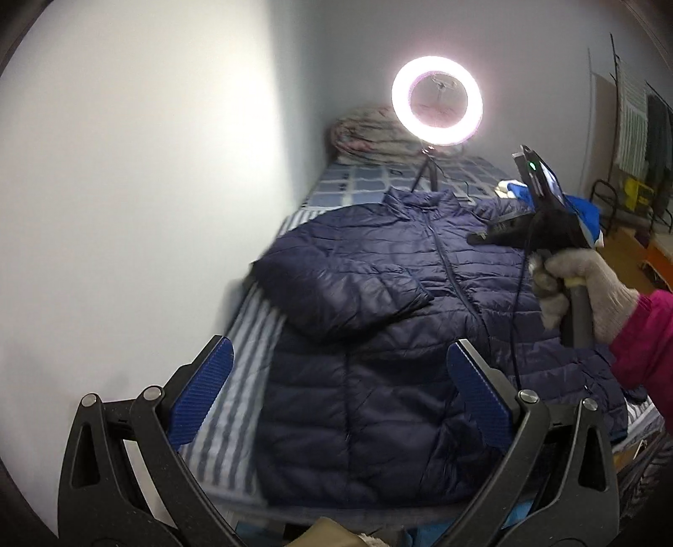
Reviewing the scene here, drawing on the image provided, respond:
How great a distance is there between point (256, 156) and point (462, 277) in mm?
500

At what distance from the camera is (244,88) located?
1.419ft

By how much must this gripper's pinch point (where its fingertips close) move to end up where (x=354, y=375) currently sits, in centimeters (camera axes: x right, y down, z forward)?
(2.5, 9.7, 17.2)

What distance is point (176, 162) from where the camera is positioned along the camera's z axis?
299 millimetres

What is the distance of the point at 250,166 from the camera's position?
0.517 metres

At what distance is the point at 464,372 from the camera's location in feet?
0.296

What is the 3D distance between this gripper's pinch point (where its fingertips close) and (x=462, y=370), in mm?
66

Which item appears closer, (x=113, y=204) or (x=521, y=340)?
(x=113, y=204)

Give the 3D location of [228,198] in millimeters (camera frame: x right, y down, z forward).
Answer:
(-196, -129, 447)

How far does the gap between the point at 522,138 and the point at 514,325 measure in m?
1.749

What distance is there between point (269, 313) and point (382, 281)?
196 mm

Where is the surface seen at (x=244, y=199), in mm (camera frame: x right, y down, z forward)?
(-185, -143, 505)

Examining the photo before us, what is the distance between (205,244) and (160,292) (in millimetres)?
124

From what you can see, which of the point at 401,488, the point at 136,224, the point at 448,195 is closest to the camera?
the point at 401,488

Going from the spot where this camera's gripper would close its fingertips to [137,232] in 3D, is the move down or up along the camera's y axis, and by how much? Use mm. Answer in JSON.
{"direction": "up", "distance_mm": 78}

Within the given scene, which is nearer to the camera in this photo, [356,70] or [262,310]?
[262,310]

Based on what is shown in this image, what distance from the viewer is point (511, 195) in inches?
23.25

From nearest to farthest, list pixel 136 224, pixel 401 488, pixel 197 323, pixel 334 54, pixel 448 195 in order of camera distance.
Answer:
pixel 401 488 < pixel 136 224 < pixel 197 323 < pixel 448 195 < pixel 334 54

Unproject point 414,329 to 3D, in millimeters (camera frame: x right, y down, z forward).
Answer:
(112, 85, 347)

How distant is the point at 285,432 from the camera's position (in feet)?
0.815

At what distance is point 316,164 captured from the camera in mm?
1057

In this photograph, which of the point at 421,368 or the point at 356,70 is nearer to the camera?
the point at 421,368

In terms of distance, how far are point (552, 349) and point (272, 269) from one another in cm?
49.3

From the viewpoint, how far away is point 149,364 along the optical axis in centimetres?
25.8

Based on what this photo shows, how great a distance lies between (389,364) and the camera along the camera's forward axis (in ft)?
1.019

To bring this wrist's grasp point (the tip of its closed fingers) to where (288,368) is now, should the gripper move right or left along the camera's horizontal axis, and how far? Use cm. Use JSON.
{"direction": "left", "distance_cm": 6.0}

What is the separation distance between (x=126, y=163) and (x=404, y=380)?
421 millimetres
